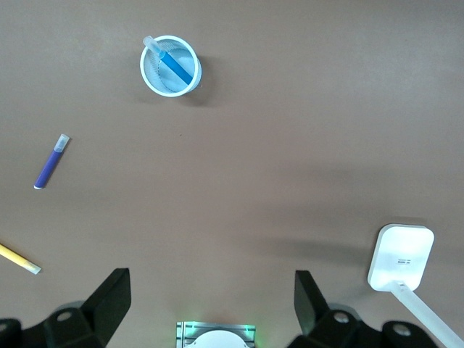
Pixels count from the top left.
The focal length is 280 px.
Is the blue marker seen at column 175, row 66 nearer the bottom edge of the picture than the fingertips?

No.

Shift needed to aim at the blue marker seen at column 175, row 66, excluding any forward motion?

For a straight-on approach to the blue marker seen at column 175, row 66, shift the end effector 81 mm left and 201 mm up.

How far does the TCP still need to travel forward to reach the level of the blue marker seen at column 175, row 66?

In the gripper's forward direction, the gap from the tips to the blue marker seen at column 175, row 66 measures 316 mm.

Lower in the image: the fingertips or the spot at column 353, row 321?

The spot at column 353, row 321 is lower in the image.

